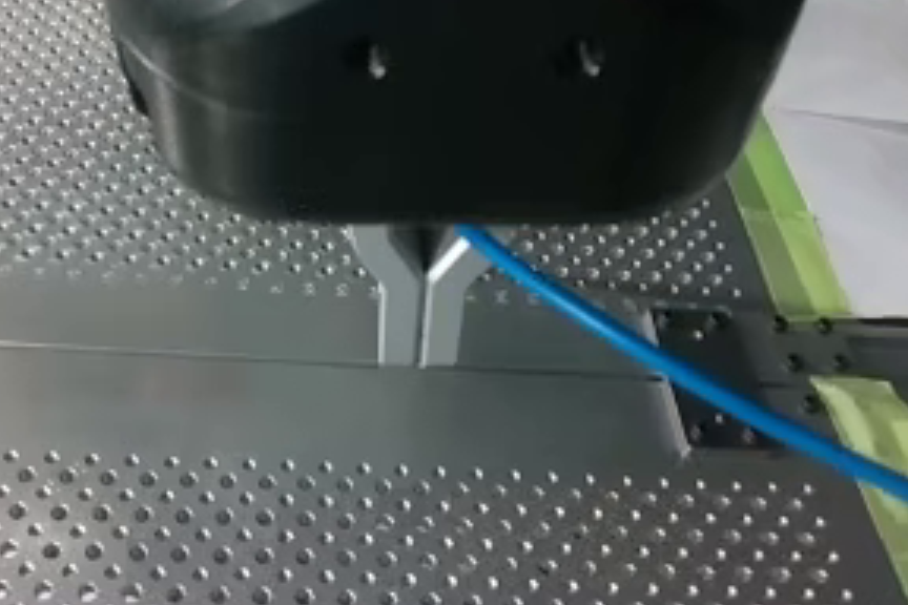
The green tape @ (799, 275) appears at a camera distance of 63 centimeters.
